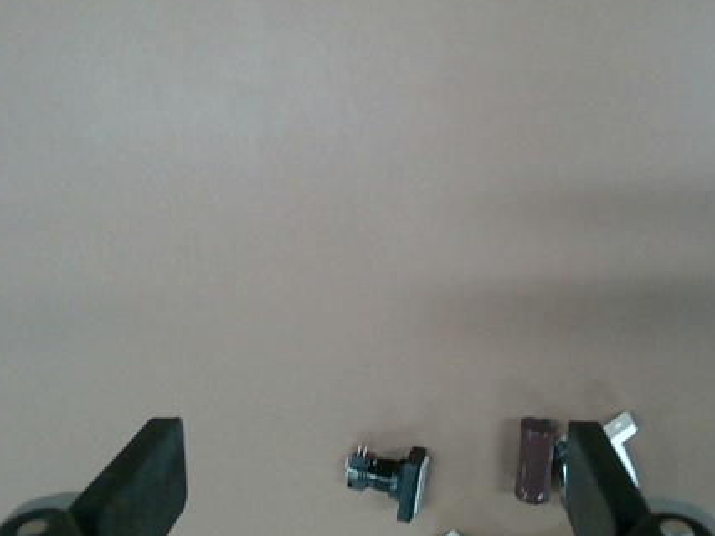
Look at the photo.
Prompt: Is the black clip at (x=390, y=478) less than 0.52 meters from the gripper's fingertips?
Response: Yes.

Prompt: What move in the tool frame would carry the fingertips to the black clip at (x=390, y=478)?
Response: Left by 0.010 meters, down by 0.182 meters, forward by 0.340 meters.

